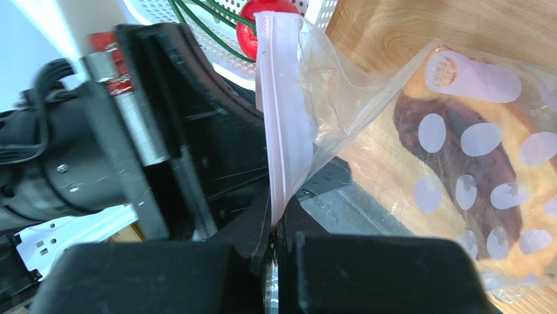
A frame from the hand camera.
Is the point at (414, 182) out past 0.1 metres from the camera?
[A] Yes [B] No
[A] Yes
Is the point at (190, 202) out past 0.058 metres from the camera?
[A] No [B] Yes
[B] Yes
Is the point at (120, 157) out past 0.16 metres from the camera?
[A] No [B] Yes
[A] No
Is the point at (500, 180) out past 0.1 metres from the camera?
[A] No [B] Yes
[B] Yes
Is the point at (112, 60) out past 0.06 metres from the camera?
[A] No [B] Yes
[B] Yes
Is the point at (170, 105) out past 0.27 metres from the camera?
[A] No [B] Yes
[A] No
